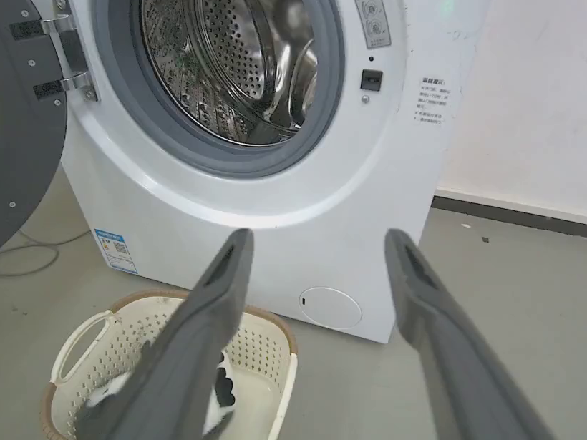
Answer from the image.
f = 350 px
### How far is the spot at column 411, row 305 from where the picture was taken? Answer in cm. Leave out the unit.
8.4

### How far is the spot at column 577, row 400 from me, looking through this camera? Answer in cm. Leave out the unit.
56.7

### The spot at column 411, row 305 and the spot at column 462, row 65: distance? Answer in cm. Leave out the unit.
33.0

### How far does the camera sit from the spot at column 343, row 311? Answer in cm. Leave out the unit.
60.8

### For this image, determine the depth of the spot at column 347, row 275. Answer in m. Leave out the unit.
0.553

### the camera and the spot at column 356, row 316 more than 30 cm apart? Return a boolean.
True

